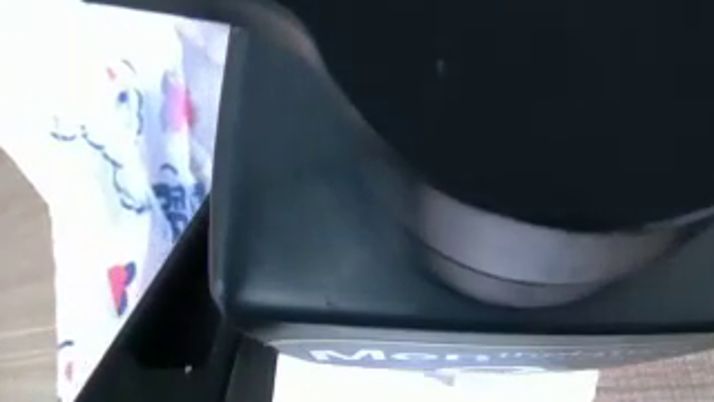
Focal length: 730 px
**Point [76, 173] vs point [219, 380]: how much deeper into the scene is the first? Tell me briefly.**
How much farther point [76, 173] is than point [219, 380] from the camera: 28.7 cm.

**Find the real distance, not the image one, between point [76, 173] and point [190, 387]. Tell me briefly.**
The segment joining point [76, 173] and point [190, 387] has a length of 31.2 cm.

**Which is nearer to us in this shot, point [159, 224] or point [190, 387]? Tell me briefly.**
Comparing how far point [159, 224] and point [190, 387] are from the camera, the nearer is point [190, 387].

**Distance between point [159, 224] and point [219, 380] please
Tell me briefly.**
A straight line from point [159, 224] to point [219, 380] would be 29.9 cm long.

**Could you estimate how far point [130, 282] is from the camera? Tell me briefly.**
The range from the camera to point [130, 282] is 36.6 cm.

